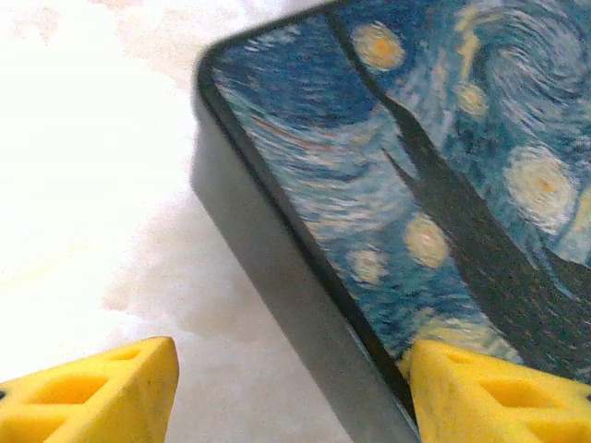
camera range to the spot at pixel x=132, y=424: 70 mm
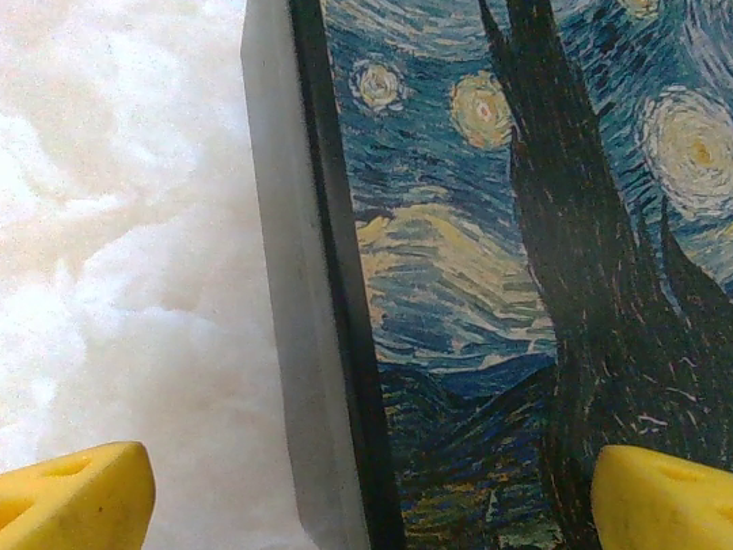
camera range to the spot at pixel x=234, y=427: 159 mm
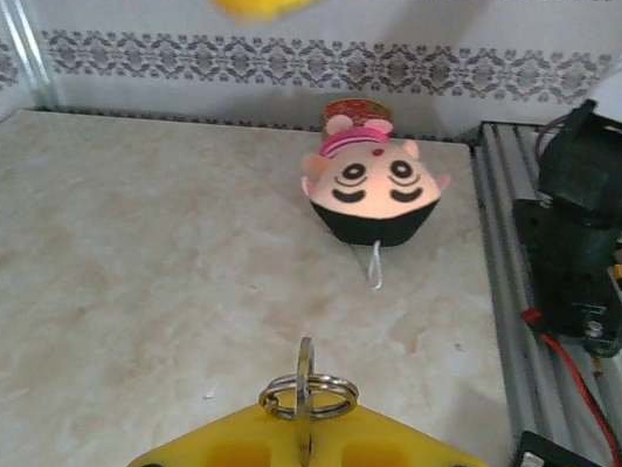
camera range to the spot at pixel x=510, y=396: 338 mm
